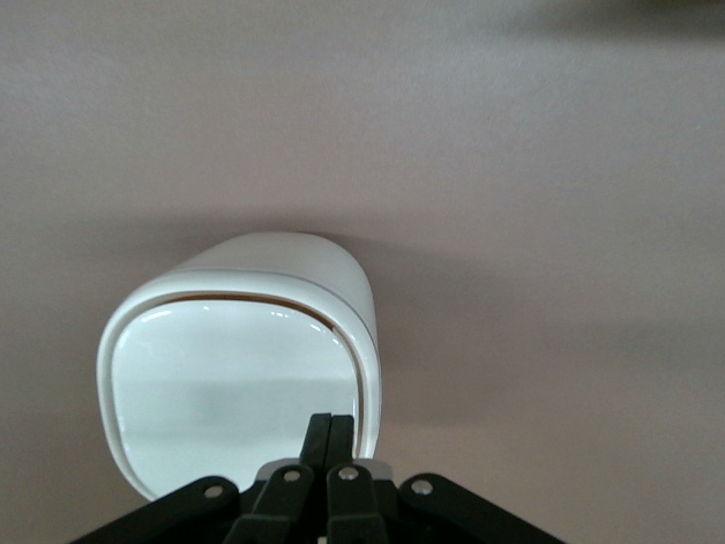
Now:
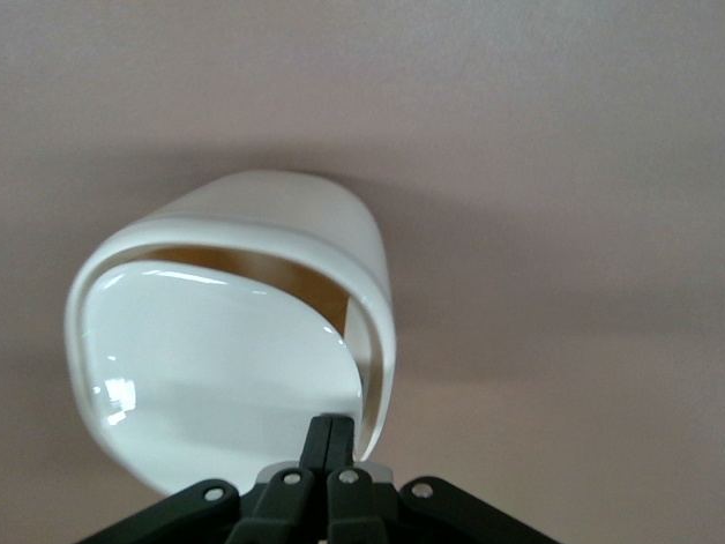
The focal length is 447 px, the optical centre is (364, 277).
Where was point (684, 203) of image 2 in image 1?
[630, 276]
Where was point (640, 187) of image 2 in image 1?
[590, 262]
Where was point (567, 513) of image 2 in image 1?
out of view
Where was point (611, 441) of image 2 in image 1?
[590, 502]
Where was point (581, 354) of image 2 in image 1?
[553, 414]
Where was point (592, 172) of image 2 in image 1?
[548, 249]
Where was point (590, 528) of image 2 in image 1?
out of view
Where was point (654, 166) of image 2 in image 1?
[600, 244]
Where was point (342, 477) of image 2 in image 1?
on the gripper
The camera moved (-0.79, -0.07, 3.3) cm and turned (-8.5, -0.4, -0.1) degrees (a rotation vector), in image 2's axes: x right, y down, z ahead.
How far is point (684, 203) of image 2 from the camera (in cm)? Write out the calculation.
Match in image 1: (630, 276)
Lens distortion: small
Without the rotation = (630, 276) rotated by (8.5, 0.4, 0.1) degrees = (637, 210)
Disparity in x = 637 - 684 = -47 px
Pixels from centre = 637 - 364 = 273 px
Depth = (focal length · move right - pixels from centre · move ahead) / disparity = (447 · (-0.79) - 273 · 3.3) / (-47) = (-353.13 - 900.9) / (-47) = -1254.03 / (-47) = 26.7 cm
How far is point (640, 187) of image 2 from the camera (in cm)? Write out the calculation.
Match in image 1: (590, 262)
Lens distortion: small
Without the rotation = (590, 262) rotated by (8.5, 0.4, 0.1) degrees = (598, 195)
Disparity in x = 598 - 640 = -42 px
Pixels from centre = 598 - 364 = 234 px
Depth = (focal length · move right - pixels from centre · move ahead) / disparity = (447 · (-0.79) - 234 · 3.3) / (-42) = (-353.13 - 772.2) / (-42) = -1125.33 / (-42) = 26.8 cm
